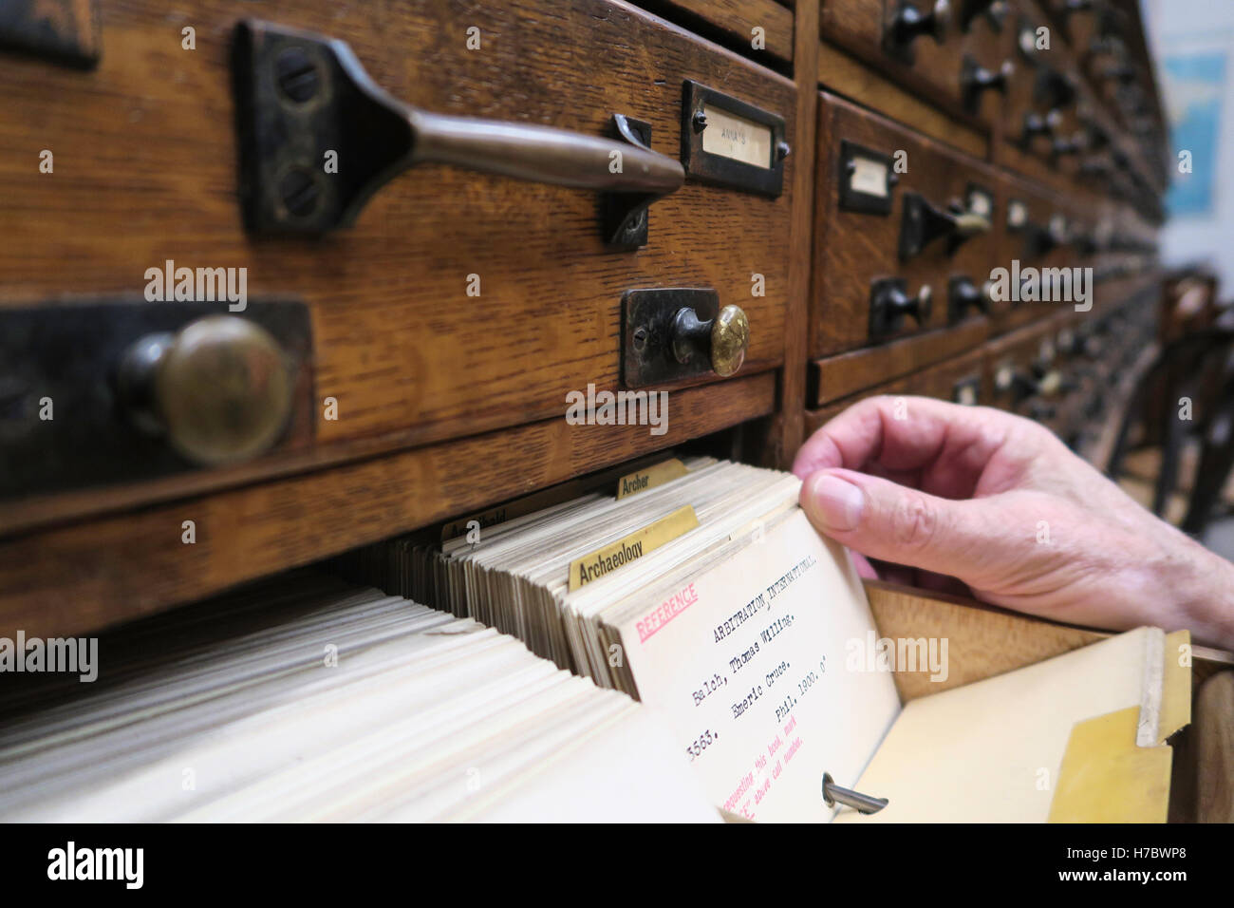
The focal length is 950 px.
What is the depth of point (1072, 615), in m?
0.301
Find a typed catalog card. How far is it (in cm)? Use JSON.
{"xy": [766, 672], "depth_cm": 25.0}
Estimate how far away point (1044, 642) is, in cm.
30.0
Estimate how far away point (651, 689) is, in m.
0.209
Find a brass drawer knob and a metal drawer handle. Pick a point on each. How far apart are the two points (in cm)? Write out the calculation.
Brass drawer knob: at (209, 388), depth ≈ 14.6 cm
Metal drawer handle: at (400, 139), depth ≈ 16.6 cm
Difference across the image ≈ 5.1 cm
Depth difference = 16.6 - 14.6 = 2.0 cm
Distance = √(difference across the image² + depth difference²) = √(5.1² + 2.0²) = 5.5 cm
